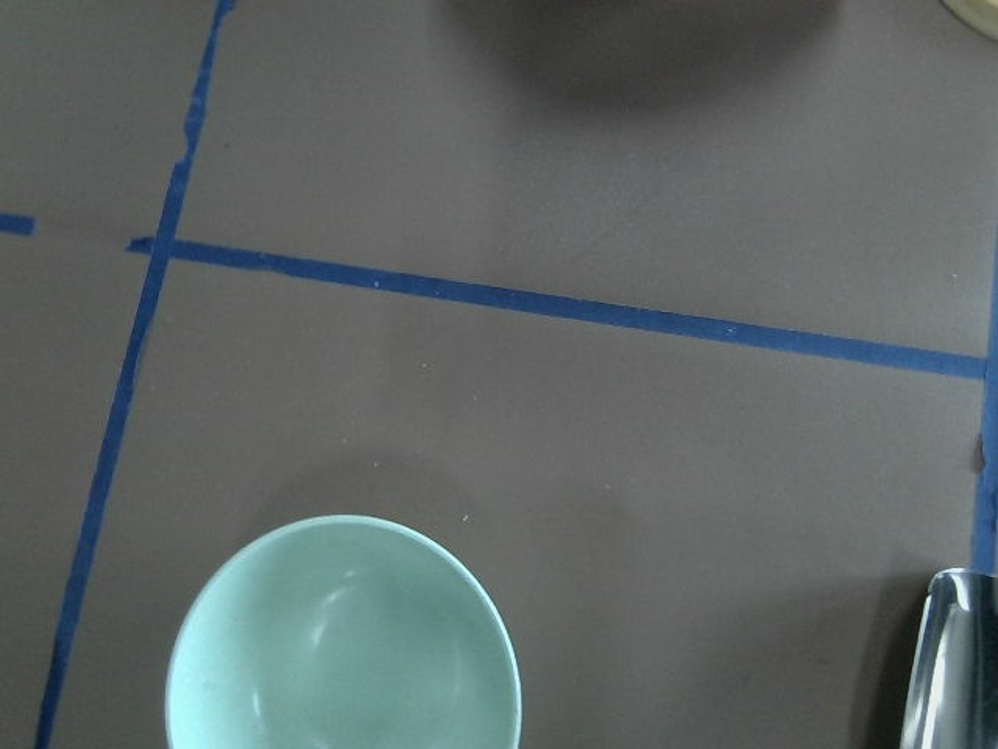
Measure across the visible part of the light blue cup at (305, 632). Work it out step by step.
True size ≈ 12.6 cm
Opposite edges: (180, 632), (506, 632)
Size in pixels = 506 − 180 = 326 px
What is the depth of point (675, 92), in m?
0.356
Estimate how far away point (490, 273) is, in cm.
34.8
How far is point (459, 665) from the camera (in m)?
0.316
